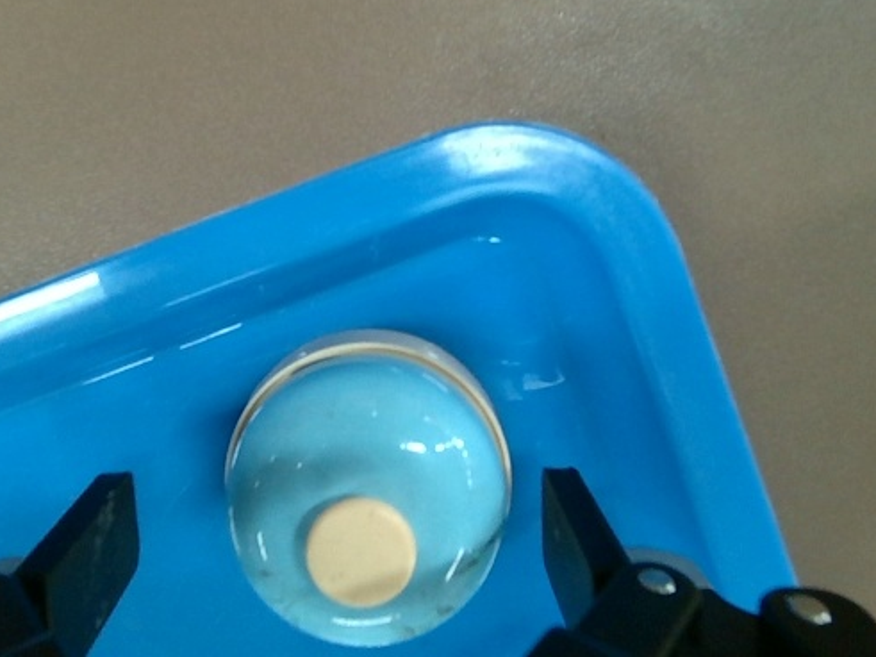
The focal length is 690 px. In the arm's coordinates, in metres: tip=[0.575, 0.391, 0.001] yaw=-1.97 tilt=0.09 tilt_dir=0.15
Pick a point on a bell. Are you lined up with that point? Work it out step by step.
Bell: at (364, 488)
Where the gripper would land: (338, 482)
Offset right in the picture: about 0.008 m
Offset up in the picture: about 0.013 m
Picture right, in the arm's axes = (cos(yaw), sin(yaw)) = (cos(-1.97), sin(-1.97)) = (-0.389, -0.921)
Picture up, in the arm's axes = (-sin(yaw), cos(yaw)) = (0.921, -0.389)
Move = offset right * picture right + offset up * picture up = 0.008 * (-0.389, -0.921) + 0.013 * (0.921, -0.389) = (0.009, -0.012) m
Target = tip + move = (0.575, 0.391) + (0.009, -0.012) = (0.584, 0.379) m
Distance to move = sqrt(0.009^2 + (-0.012)^2) = 0.015 m
Lined up (within 0.02 m)? 0.015 < 0.02, so yes
